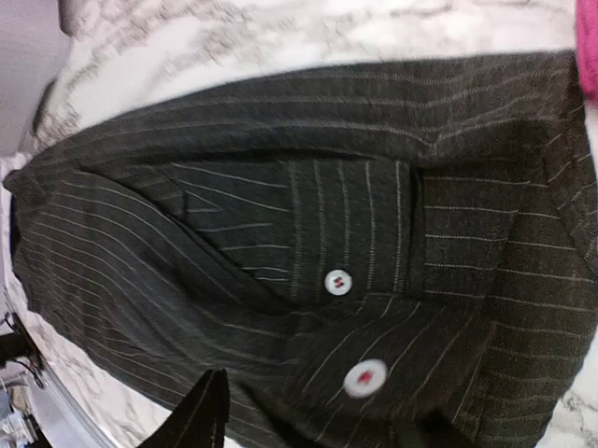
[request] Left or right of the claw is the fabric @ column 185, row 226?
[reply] left
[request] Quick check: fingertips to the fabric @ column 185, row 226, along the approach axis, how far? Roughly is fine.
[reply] about 0.10 m
